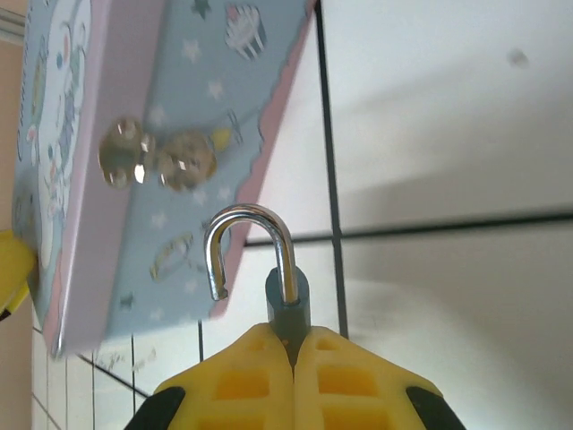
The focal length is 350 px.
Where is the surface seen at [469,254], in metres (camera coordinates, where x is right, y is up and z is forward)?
(0.051, -0.010, 0.097)

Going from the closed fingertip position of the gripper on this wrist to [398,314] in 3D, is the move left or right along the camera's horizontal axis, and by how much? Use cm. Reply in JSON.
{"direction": "right", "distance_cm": 3.4}

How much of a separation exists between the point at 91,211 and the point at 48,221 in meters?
0.035

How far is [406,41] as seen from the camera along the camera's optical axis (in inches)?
4.40

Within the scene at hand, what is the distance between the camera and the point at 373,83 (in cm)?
12.0

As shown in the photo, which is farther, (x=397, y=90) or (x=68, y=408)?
(x=68, y=408)

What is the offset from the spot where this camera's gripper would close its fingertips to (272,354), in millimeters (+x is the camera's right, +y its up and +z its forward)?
(-5, 5, -17)

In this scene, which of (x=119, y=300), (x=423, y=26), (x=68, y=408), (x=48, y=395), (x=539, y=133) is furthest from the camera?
(x=48, y=395)

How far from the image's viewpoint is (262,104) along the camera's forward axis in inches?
5.62

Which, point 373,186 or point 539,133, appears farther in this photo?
point 373,186

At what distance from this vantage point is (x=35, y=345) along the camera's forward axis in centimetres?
54.1

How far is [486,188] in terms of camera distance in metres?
0.094

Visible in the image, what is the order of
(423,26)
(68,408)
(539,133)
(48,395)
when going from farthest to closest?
(48,395) → (68,408) → (423,26) → (539,133)

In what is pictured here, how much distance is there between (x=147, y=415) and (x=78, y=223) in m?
0.079

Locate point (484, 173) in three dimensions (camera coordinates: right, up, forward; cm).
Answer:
(5.4, 1.2, 9.5)

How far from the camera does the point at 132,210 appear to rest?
0.124 metres

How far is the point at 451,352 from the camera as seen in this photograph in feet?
0.329

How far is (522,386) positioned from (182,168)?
12.2 centimetres

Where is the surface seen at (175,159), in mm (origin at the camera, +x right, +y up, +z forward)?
(-40, 21, 126)

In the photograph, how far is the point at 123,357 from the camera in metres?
0.279

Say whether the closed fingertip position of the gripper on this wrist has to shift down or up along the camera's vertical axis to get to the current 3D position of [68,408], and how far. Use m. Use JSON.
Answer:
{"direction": "down", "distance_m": 0.178}

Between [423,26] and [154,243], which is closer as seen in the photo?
[423,26]

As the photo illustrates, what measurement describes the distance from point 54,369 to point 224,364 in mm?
493

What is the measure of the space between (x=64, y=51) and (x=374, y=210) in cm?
12.1

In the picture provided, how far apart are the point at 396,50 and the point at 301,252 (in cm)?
8.0

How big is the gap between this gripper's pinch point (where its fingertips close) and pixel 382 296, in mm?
39

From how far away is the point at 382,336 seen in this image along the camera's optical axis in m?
0.116
